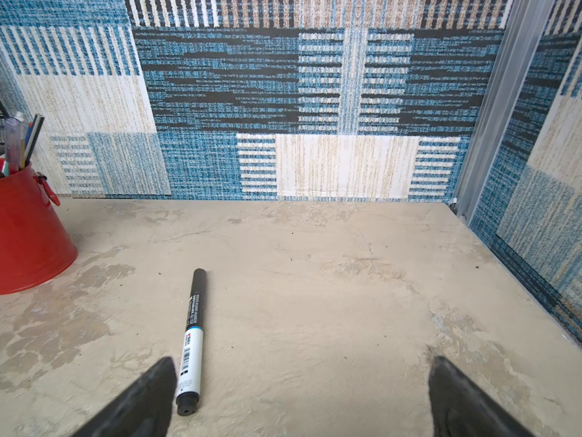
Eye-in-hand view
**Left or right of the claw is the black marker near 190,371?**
left

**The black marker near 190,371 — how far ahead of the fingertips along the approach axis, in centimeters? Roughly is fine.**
8

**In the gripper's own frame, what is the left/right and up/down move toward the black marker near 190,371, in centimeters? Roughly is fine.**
left: 9; down: 10

